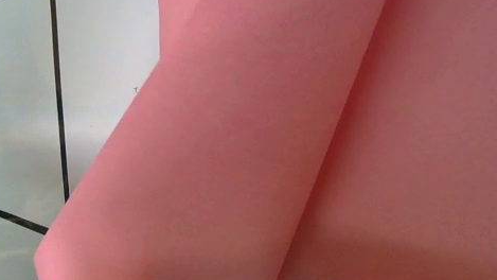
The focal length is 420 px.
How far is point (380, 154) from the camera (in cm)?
8.1
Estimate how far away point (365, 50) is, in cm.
7.8
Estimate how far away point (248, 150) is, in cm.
8.4
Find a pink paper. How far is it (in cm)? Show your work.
Position in the image: (184, 211)
Endpoints: (140, 93), (318, 171)
Size in the image = √((318 − 140)² + (171 − 93)²) = 194 px
True size ≈ 3.9 cm
Distance from the camera = focal length × true size / size in the image = 420 × 3.9 / 194 = 8.4 cm
